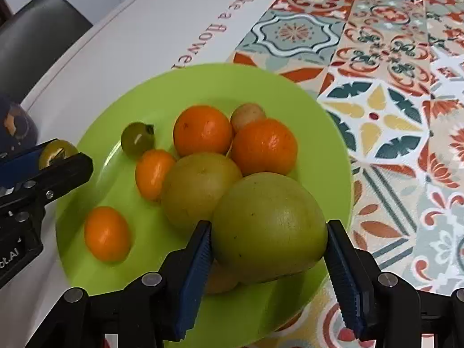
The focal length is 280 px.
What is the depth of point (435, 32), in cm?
27.2
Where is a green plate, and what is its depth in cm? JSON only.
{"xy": [233, 320], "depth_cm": 12.6}
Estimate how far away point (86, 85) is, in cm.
27.4
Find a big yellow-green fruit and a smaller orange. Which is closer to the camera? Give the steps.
Big yellow-green fruit: pixel (268, 226), depth ≈ 9.2 cm
Smaller orange: pixel (153, 165), depth ≈ 16.3 cm
Compare the depths: 9.2 < 16.3
Answer: big yellow-green fruit
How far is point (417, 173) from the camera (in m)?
0.180
